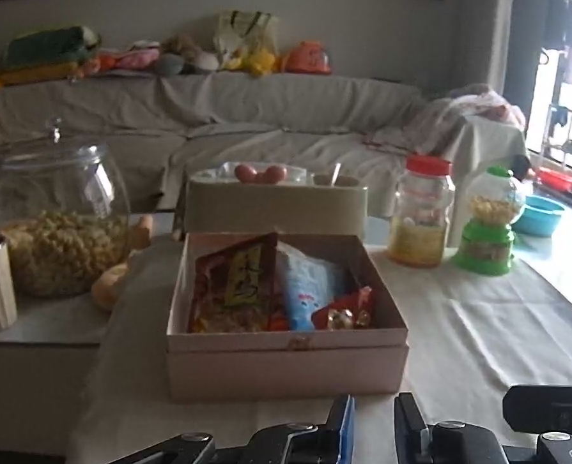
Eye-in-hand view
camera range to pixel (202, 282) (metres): 0.46
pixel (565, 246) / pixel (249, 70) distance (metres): 1.92
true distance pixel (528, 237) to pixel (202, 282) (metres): 2.41
